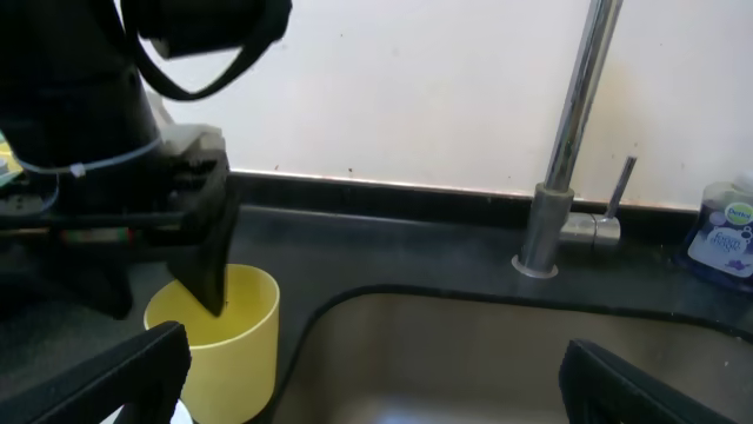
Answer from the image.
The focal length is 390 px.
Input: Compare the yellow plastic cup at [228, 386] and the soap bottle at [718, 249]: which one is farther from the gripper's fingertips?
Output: the soap bottle
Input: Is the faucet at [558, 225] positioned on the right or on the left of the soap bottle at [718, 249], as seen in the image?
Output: left
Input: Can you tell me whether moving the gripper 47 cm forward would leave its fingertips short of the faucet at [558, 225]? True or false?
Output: false
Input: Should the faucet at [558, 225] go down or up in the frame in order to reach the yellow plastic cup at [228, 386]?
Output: down
